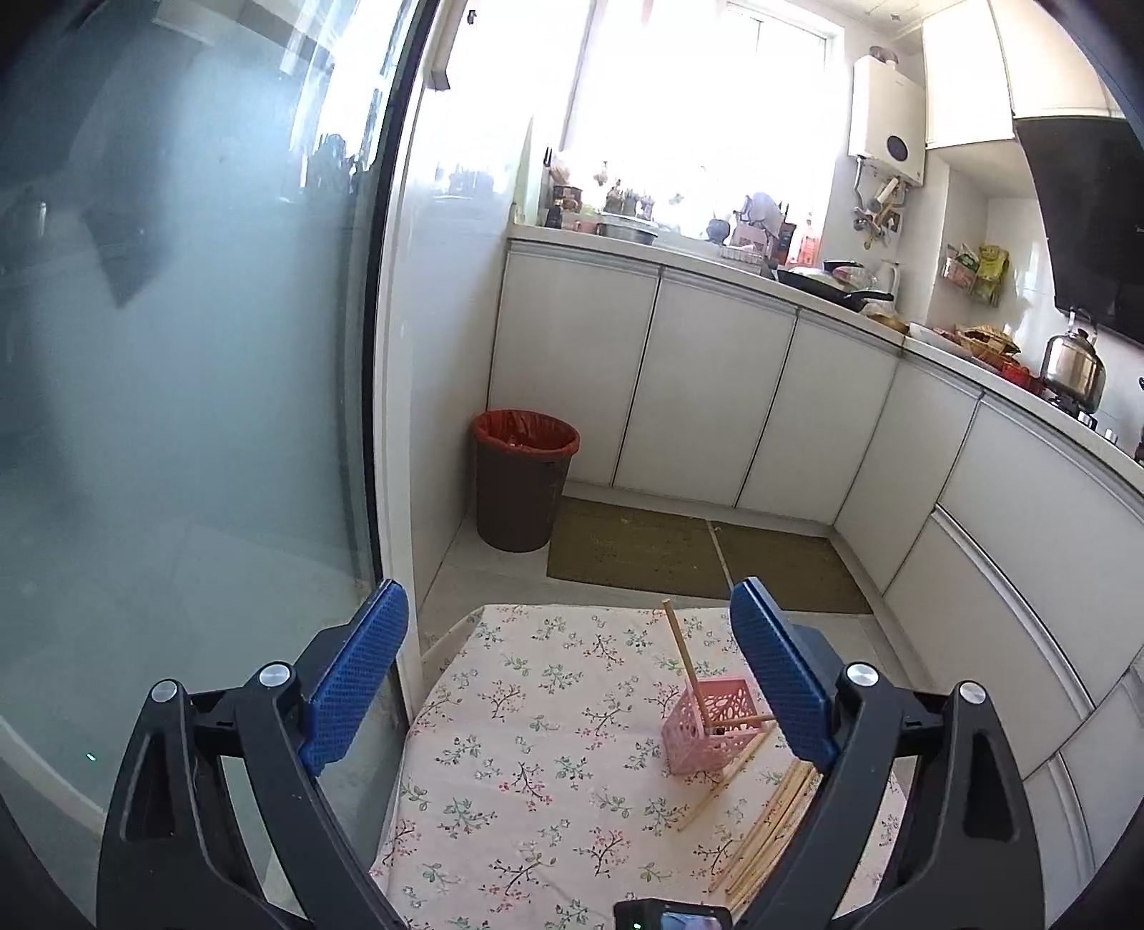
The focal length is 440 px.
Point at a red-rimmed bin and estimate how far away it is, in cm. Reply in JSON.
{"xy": [526, 450], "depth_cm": 96.0}
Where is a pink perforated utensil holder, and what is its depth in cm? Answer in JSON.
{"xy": [693, 750], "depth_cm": 37.0}
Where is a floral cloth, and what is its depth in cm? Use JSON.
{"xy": [542, 805], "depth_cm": 34.9}
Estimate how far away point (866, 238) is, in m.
1.36
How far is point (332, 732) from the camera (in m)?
0.07
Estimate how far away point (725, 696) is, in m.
0.42
